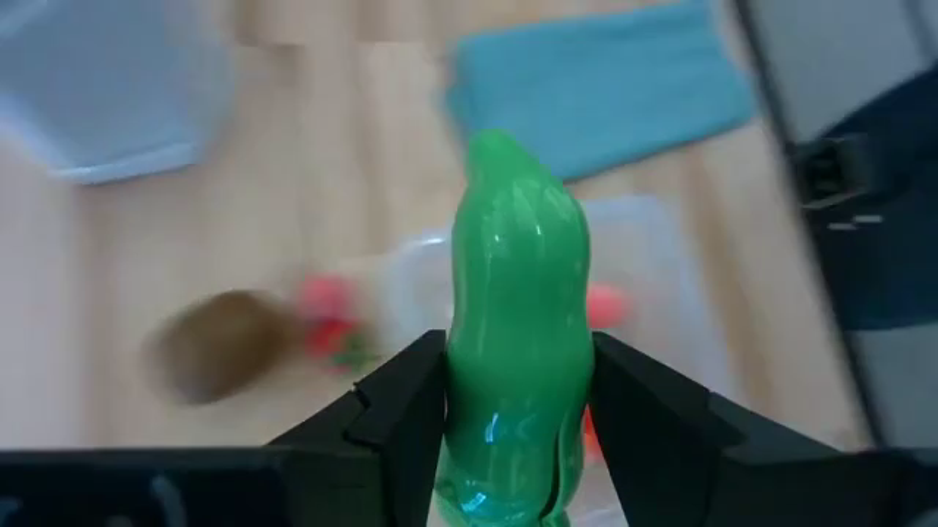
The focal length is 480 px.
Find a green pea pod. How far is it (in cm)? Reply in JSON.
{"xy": [519, 352], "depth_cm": 8.7}
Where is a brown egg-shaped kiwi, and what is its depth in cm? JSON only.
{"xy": [220, 343], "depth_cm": 24.4}
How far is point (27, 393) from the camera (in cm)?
25.2
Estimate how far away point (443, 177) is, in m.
0.328
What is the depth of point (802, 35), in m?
0.459
